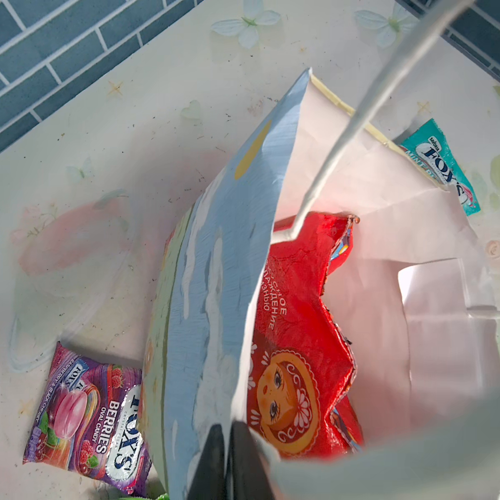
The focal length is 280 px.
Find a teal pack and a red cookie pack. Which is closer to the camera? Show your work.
Teal pack: pixel (427, 148), depth ≈ 39.7 cm
Red cookie pack: pixel (302, 415), depth ≈ 17.9 cm
Comparison: 17.9 < 39.7
Closer to the camera: red cookie pack
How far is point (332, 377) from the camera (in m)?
0.17
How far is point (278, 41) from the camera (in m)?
0.47
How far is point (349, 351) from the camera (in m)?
0.17
